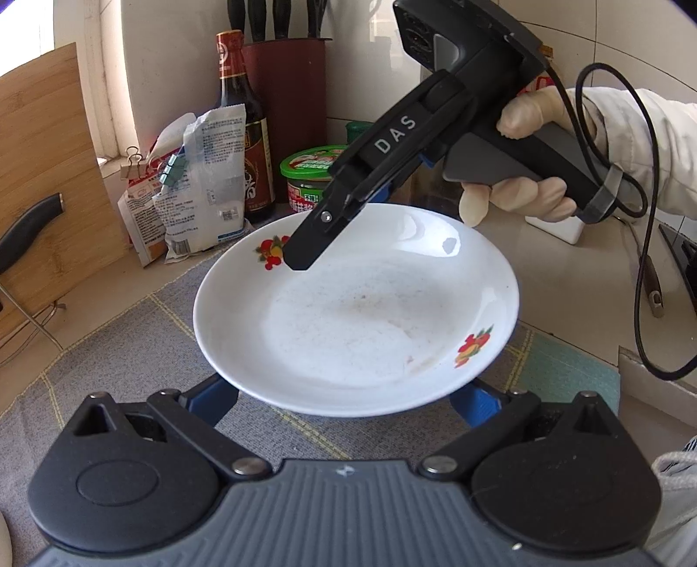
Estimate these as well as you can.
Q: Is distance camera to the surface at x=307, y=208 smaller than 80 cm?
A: yes
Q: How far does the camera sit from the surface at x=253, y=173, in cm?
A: It's about 35.7 cm away.
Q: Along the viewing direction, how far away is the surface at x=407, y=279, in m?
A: I'd say 0.200 m.
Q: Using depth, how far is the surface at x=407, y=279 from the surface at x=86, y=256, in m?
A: approx 0.285 m
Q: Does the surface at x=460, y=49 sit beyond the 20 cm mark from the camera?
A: no
